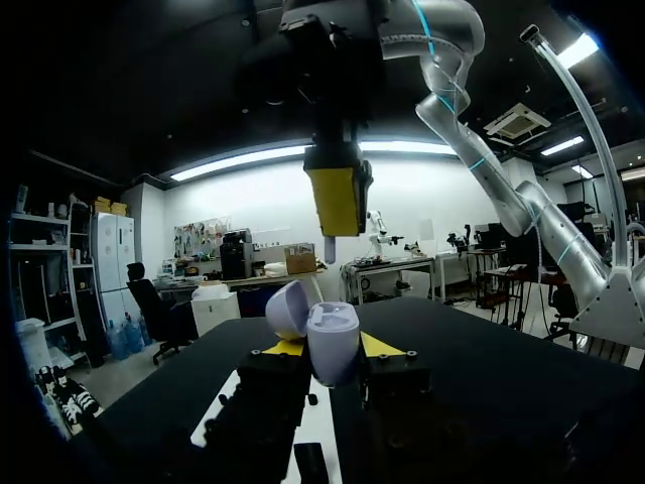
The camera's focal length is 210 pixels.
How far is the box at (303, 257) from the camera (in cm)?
247.7
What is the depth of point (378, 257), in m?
2.66
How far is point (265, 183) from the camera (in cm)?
306.9
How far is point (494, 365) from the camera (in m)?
0.21
